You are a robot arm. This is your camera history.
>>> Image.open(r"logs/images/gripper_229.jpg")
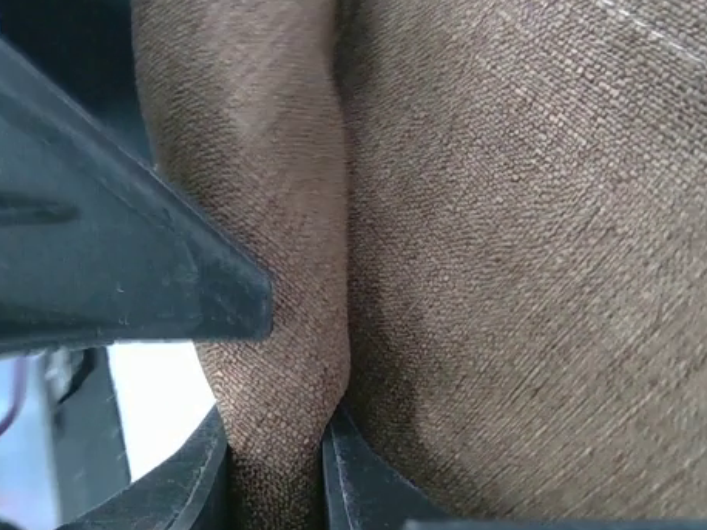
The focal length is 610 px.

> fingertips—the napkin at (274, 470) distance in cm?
Measured from the fingertips, the napkin at (274, 470) is 3.9 centimeters away.
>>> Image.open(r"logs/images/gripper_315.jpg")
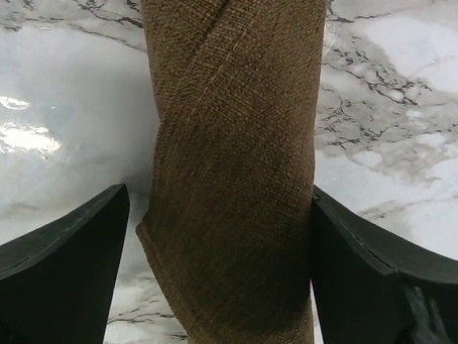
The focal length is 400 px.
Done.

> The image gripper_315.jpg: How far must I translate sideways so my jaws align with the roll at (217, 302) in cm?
To line the gripper up with the roll at (217, 302), it needs to move 0.2 centimeters right.
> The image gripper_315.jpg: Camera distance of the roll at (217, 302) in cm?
The range from the camera to the roll at (217, 302) is 12.3 centimeters.
